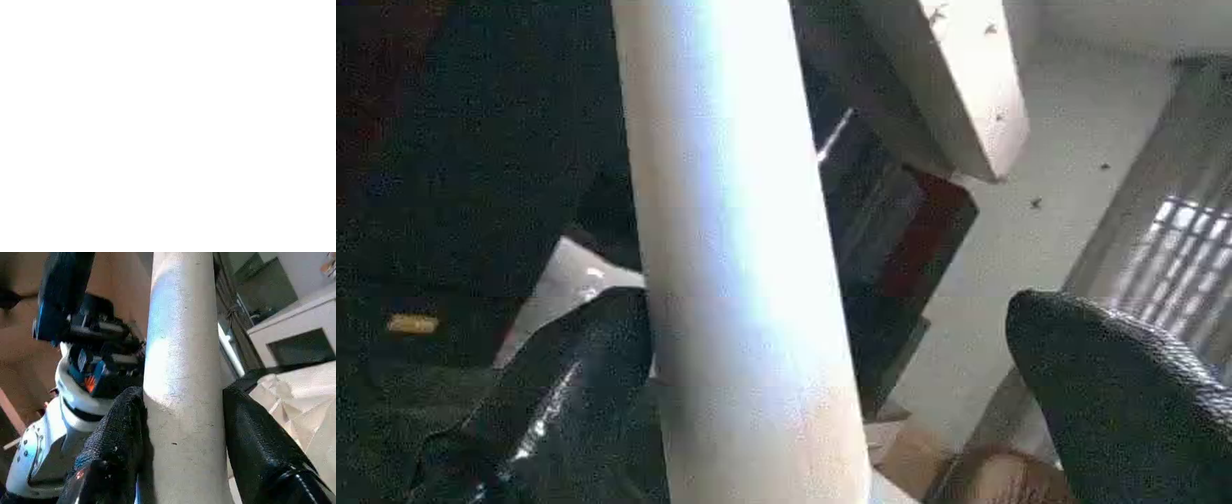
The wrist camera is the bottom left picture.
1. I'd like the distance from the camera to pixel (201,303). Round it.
10 cm
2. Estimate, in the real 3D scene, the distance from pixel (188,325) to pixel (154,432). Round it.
5 cm
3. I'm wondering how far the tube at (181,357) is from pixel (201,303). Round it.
3 cm
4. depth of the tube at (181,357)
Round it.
9 cm
